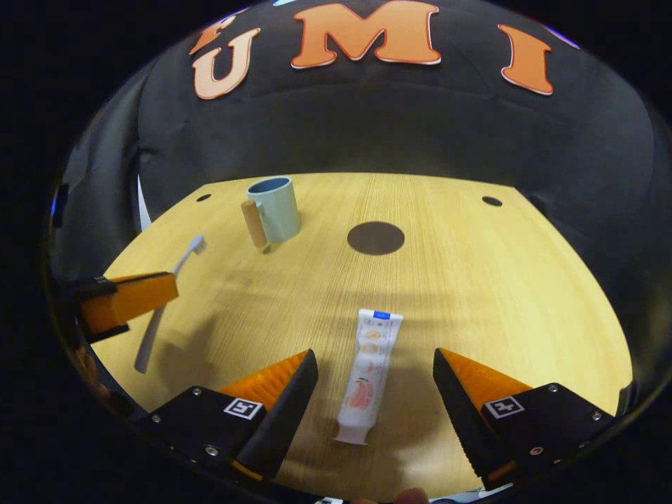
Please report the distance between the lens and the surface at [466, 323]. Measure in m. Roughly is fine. About 0.21 metres.
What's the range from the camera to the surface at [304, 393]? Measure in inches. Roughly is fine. The depth is 4 inches.
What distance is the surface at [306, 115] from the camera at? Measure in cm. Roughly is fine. Roughly 50 centimetres.
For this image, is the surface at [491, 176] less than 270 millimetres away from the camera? Nope
